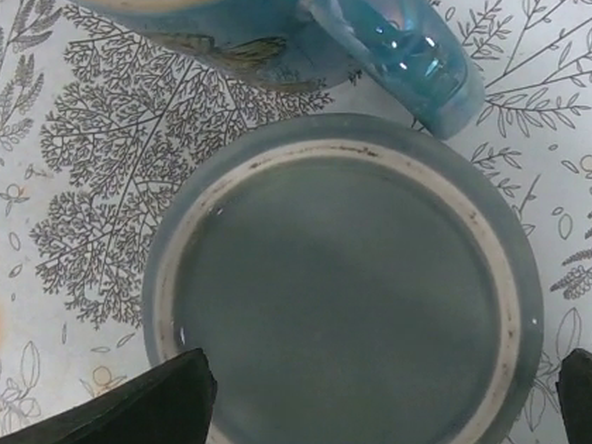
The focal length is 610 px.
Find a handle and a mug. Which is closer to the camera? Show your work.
Handle: pixel (367, 4), depth ~ 12.6 cm
Mug: pixel (343, 275), depth ~ 14.7 cm
Comparison: 12.6 < 14.7
Closer to the camera: handle
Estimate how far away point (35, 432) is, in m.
0.10
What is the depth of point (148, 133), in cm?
23.2
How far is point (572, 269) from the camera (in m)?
0.22
